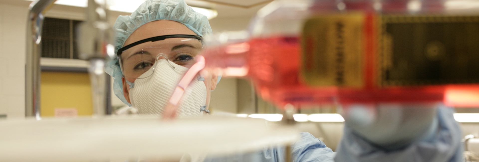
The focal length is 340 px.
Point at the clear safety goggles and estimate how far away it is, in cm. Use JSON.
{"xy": [156, 51], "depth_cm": 56.9}
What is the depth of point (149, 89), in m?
0.521
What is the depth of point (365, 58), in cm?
22.8
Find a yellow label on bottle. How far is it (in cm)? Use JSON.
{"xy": [333, 50], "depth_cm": 22.8}
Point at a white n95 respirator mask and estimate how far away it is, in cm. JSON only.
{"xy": [164, 88], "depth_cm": 51.3}
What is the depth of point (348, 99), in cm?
24.1
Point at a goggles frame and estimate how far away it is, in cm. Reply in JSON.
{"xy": [152, 40], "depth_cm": 57.6}
